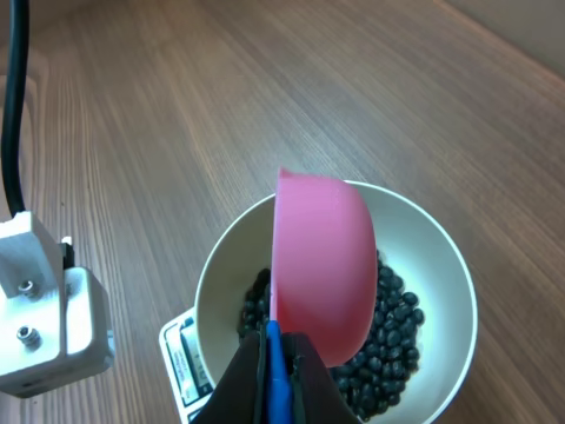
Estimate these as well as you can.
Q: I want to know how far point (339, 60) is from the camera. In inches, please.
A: 19.0
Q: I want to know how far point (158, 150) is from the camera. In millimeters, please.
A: 474
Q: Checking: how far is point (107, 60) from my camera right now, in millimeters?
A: 603
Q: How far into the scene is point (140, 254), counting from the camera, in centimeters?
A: 40.1
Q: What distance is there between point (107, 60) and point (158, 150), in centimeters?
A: 24.3
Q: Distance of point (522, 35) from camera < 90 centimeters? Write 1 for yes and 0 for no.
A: 1
